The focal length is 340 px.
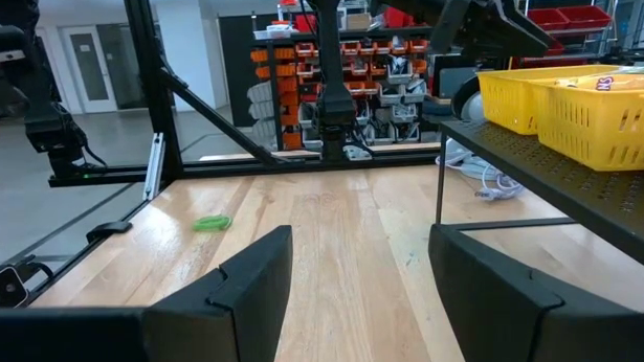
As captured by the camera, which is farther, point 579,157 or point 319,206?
point 319,206

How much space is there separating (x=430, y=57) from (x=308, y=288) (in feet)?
7.357

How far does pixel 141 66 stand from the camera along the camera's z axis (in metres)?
0.679

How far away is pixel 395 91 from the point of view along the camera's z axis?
228.1cm

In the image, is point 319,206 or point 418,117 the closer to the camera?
point 319,206

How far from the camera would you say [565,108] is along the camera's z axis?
0.251 m

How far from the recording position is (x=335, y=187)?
65.7cm

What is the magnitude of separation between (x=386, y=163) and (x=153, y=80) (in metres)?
0.520

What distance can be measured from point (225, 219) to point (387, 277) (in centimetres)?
28.7

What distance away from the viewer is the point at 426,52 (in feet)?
7.327

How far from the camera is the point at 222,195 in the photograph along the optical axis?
660 millimetres

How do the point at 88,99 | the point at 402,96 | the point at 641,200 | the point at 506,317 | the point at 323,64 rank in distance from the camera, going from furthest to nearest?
the point at 88,99 > the point at 402,96 > the point at 323,64 > the point at 641,200 > the point at 506,317

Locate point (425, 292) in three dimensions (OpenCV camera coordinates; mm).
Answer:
(111, 119, 359)

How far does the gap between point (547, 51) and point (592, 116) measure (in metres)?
0.151

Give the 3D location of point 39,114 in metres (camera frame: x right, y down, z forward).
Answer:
(-0.591, -0.139, 0.705)

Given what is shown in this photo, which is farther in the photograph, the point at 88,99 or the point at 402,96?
the point at 88,99

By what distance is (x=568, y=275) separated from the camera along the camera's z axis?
0.366m

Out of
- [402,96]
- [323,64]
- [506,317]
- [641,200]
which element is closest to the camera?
[506,317]

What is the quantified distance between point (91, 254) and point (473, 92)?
69.5cm

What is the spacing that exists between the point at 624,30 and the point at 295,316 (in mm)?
5872

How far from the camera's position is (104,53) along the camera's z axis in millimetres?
4565

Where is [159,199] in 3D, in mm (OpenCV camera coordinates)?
(-319, 36, 666)

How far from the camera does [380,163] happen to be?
0.751 meters
